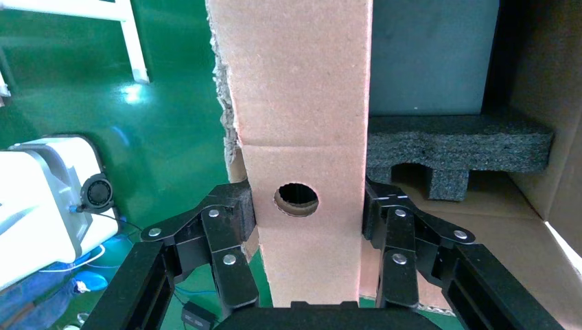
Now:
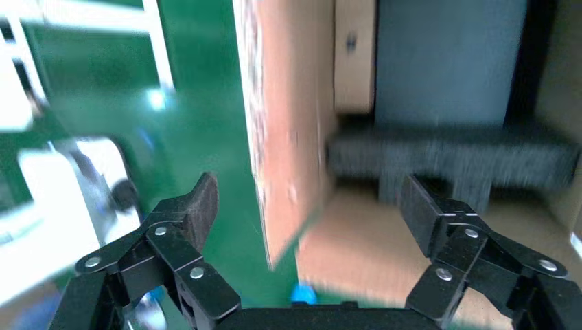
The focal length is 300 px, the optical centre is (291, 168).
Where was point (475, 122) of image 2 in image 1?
[453, 111]
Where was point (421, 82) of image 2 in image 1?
[400, 73]
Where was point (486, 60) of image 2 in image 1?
[463, 49]
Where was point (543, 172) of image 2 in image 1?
[520, 158]
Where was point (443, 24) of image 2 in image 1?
[421, 13]
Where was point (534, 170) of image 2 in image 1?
[510, 157]
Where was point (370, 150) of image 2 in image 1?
hidden
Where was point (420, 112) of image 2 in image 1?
[399, 103]
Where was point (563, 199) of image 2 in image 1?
[537, 185]
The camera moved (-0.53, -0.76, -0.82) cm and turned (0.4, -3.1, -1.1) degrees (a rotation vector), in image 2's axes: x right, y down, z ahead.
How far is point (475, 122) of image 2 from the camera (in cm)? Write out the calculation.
In image 1: (453, 111)
Lens distortion: small
With the camera's turn undone = (453, 111) rotated by (-0.4, 3.1, 1.1) degrees = (475, 115)
Disparity in y = 115 - 122 = -7 px, too small to triangulate
Depth ~ 42.2 cm
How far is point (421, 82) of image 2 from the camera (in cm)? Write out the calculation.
In image 1: (400, 73)
Lens distortion: small
With the camera's turn undone = (400, 73) rotated by (-0.4, 3.1, 1.1) degrees = (420, 76)
Disparity in y = 76 - 82 = -6 px, too small to triangulate
Depth ~ 42.8 cm
